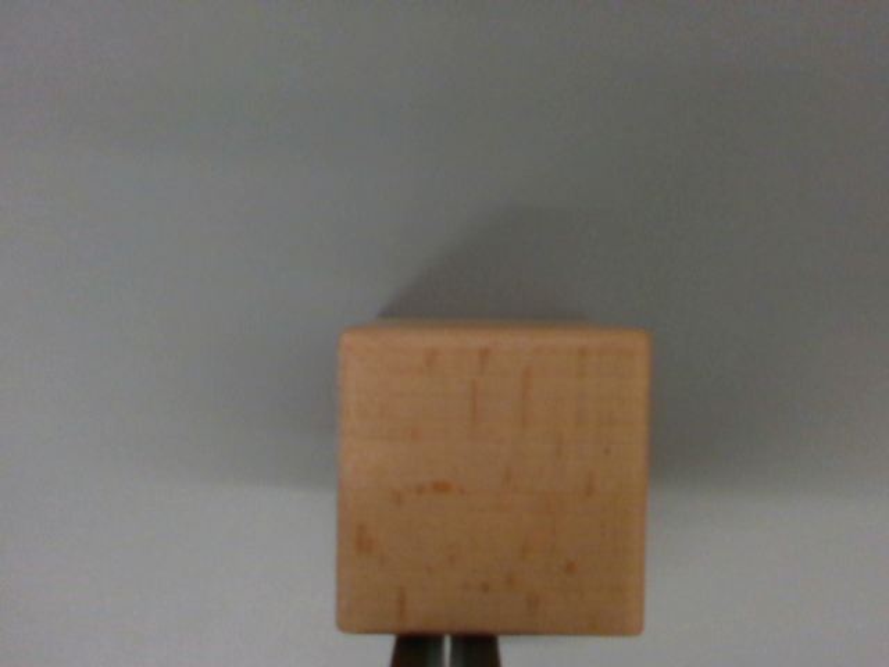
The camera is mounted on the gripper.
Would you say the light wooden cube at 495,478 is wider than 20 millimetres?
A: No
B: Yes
B
